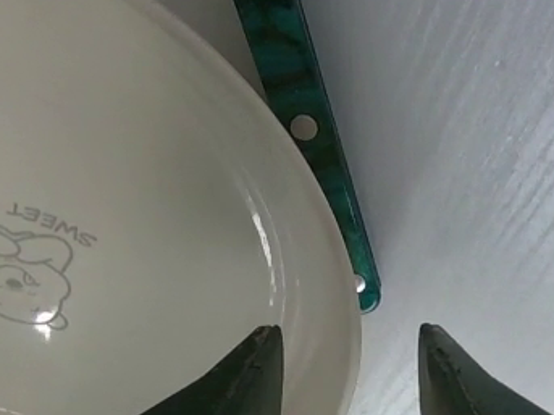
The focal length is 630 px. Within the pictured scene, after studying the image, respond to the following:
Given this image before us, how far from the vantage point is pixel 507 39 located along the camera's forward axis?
13.3 cm

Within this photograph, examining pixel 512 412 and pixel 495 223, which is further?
pixel 495 223

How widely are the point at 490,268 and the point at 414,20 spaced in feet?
0.225

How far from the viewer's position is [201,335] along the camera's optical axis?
0.193 metres

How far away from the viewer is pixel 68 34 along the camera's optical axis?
5.69 inches

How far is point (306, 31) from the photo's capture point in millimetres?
133

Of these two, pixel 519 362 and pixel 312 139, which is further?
pixel 519 362

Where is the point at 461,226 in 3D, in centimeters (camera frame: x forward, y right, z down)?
(15.8, 4.7, 0.5)

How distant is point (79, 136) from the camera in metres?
0.160

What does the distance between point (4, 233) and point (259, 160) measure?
7.8cm

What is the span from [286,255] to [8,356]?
0.105 metres

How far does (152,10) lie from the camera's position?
0.137 m

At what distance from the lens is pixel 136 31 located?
0.141 meters

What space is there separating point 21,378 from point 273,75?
14.4cm

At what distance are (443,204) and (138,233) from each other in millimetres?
81

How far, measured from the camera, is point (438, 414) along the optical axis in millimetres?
106

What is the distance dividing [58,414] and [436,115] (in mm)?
167

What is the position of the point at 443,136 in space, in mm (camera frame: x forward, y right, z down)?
(147, 39, -17)

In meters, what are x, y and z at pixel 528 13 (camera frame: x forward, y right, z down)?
(0.129, 0.052, -0.040)

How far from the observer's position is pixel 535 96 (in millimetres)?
138

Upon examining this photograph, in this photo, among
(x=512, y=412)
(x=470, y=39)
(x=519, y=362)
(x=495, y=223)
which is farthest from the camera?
(x=519, y=362)

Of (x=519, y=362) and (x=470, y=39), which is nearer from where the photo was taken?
(x=470, y=39)

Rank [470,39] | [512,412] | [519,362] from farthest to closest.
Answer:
[519,362] > [470,39] > [512,412]
